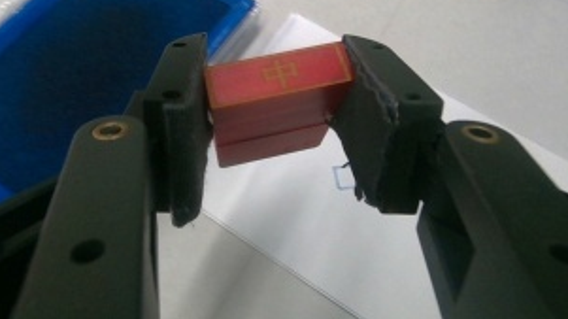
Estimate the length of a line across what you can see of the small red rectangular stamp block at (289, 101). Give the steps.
Real span ≈ 2.9 cm
Edge pixels: (212, 117), (345, 91)
Span in pixels = √((345 − 212)² + (117 − 91)²) = 136 px
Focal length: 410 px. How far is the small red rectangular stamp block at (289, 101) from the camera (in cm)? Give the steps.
Depth = focal length × real span ÷ span in pixels = 410 × 2.9 ÷ 136 = 8.7 cm
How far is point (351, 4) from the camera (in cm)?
21.2
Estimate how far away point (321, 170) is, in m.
0.173
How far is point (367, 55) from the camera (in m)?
0.084
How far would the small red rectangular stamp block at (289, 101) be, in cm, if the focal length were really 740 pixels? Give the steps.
Depth = focal length × real span ÷ span in pixels = 740 × 2.9 ÷ 136 = 15.8 cm
